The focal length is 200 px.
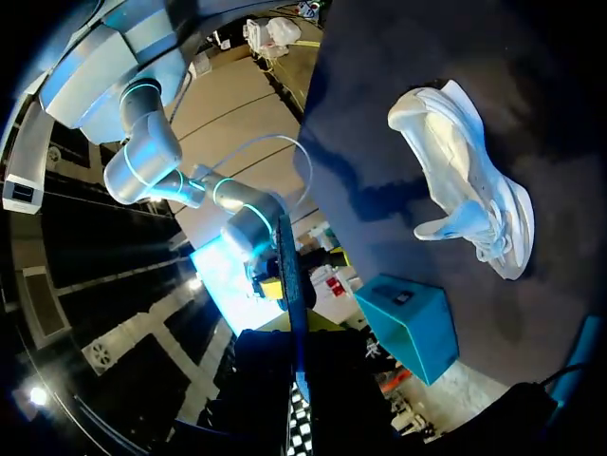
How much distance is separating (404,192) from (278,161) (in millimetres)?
1974

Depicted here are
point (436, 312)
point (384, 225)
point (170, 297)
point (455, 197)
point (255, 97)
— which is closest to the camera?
point (455, 197)

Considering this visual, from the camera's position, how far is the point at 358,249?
839 millimetres

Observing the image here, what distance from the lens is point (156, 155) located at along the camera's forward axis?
0.941 ft

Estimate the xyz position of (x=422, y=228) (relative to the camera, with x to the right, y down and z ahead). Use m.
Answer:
(0.123, -0.004, 0.179)

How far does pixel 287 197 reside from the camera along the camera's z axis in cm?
220.2

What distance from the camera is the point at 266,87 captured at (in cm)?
210.6

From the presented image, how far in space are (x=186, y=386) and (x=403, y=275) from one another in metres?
5.415

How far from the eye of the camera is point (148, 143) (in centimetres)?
26.8

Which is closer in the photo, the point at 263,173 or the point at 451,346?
the point at 451,346

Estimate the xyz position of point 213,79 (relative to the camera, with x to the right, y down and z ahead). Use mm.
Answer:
(-1189, -2070, 1924)

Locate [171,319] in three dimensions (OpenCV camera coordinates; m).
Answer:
(-3.409, 2.263, 4.064)

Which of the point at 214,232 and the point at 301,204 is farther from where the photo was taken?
the point at 301,204

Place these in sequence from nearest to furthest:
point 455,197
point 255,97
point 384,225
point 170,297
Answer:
point 455,197
point 384,225
point 255,97
point 170,297

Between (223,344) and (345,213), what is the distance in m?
6.667

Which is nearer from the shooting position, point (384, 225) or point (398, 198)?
point (398, 198)

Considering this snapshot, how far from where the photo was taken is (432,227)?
0.163 m

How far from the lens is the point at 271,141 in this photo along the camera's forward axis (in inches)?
84.45

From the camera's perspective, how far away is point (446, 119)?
0.139m

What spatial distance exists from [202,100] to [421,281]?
2.836 meters

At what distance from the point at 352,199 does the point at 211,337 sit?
637.9 cm

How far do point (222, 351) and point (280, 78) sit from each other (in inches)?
277.73

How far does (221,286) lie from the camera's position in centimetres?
167.4
